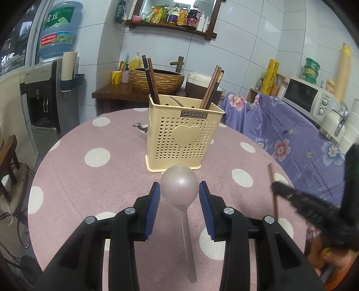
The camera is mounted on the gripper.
Estimate the camera's range to the point at (132, 220). Around 6.9 centimeters
Next, the distance between the counter at (96, 179) and the holder at (182, 139). Around 19.5 centimeters
For this image, determine the depth of the holder at (182, 139). Around 26.3 centimeters
i need the depth for the counter at (96, 179) Around 24.1 centimeters
Please compute the straight-line distance between the point at (217, 242) and the point at (155, 250). Around 10.4 centimeters
In this image, is the point at (176, 190) over 8 centimeters away from the camera? Yes
So which is further, the point at (225, 87) or the point at (218, 35)? The point at (225, 87)
